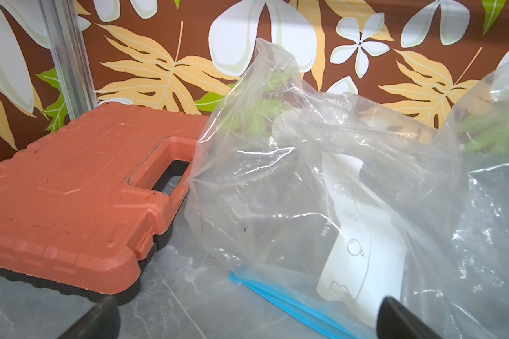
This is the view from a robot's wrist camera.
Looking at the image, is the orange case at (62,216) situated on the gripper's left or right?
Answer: left
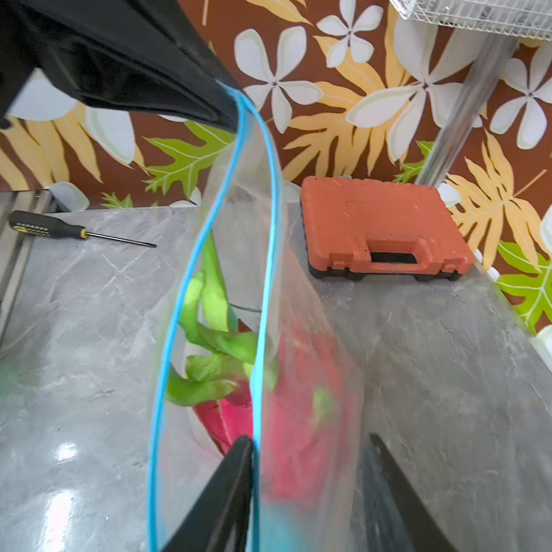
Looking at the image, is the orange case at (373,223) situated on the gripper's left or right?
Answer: right
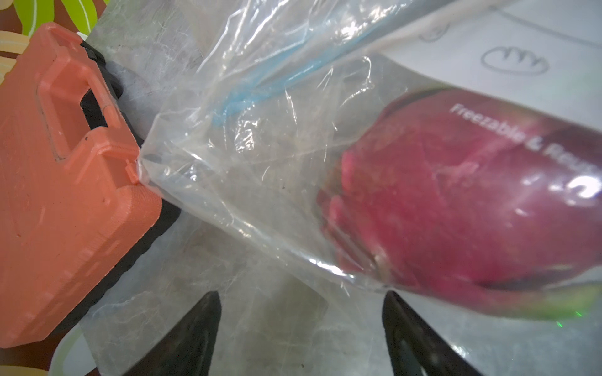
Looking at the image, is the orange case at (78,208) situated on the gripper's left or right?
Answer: left
